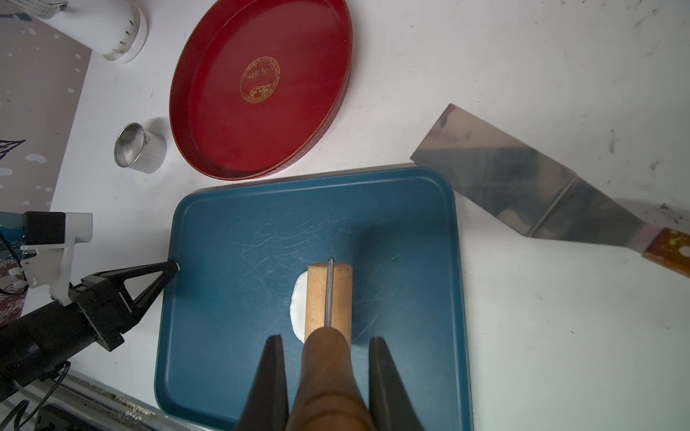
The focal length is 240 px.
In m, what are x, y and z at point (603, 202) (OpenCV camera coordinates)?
(0.226, -0.008, 0.211)

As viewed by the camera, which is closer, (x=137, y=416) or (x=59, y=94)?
(x=137, y=416)

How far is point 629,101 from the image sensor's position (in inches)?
8.54

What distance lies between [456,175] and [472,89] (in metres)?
0.090

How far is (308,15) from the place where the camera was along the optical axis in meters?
0.349

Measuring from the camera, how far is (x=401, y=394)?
0.066 m

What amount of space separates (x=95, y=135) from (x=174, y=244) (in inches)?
13.21

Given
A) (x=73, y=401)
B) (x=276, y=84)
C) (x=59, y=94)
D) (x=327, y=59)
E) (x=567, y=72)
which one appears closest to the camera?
(x=567, y=72)

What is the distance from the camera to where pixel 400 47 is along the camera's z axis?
0.298m

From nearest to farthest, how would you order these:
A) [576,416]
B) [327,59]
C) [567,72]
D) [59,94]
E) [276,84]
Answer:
[576,416]
[567,72]
[327,59]
[276,84]
[59,94]

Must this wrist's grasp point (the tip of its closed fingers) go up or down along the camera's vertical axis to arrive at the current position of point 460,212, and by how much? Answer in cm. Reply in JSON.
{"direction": "up", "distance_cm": 5.1}

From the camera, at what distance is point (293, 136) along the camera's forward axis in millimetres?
321

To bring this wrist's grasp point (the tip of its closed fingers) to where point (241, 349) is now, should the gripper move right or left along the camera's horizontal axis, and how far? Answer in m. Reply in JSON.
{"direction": "left", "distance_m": 0.128}

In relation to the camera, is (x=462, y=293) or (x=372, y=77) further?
(x=372, y=77)

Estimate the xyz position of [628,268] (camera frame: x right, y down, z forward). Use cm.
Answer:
(23.3, 4.3, 20.0)

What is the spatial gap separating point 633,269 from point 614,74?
6.54 inches

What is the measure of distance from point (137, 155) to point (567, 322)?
593mm

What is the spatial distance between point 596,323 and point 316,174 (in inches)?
11.71

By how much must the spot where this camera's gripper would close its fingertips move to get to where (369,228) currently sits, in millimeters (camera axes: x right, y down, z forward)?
(25, -34, 174)

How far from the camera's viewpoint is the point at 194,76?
0.402 metres

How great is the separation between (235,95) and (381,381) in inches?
16.10

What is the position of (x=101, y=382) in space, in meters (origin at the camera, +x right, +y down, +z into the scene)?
(-0.374, 0.242, 0.369)

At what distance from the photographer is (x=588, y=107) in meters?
0.226

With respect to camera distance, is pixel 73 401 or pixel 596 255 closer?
pixel 596 255

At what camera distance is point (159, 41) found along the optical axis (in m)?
0.461

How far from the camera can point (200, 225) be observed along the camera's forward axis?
0.347m

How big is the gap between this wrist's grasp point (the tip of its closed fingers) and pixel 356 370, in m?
0.183
